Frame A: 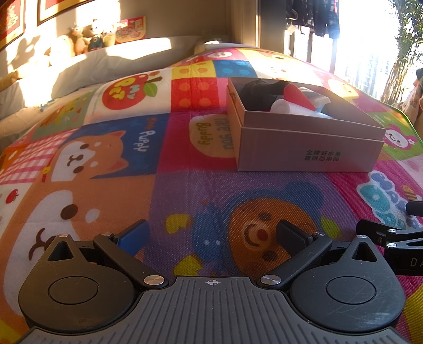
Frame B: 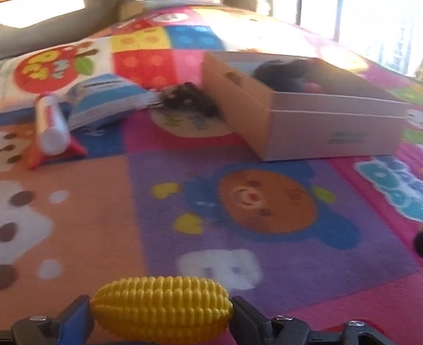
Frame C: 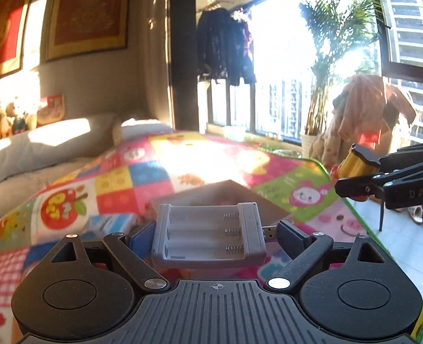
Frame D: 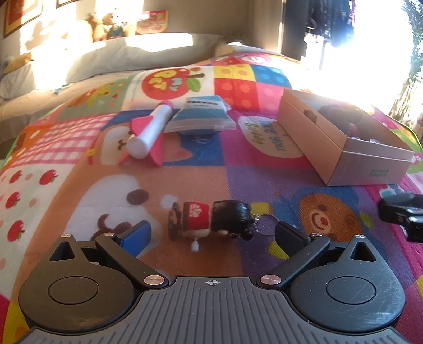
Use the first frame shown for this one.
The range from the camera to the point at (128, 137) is 28.7 centimetres.
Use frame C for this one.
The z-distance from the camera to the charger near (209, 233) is 12.9 centimetres.
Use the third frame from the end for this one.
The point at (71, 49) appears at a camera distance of 50.3 centimetres.
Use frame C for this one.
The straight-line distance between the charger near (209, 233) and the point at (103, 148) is 136.8 centimetres.
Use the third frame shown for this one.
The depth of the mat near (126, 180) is 50.5 centimetres.
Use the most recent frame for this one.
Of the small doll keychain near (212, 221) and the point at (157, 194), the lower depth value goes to the small doll keychain near (212, 221).
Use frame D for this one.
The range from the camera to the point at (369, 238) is 15.3 centimetres.
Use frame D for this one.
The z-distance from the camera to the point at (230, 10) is 114.2 centimetres.
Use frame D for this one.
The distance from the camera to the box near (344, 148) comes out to 18.2 centimetres.
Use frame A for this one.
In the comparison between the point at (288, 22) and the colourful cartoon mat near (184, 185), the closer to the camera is the colourful cartoon mat near (184, 185).
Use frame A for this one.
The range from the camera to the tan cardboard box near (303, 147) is 19.2 centimetres.
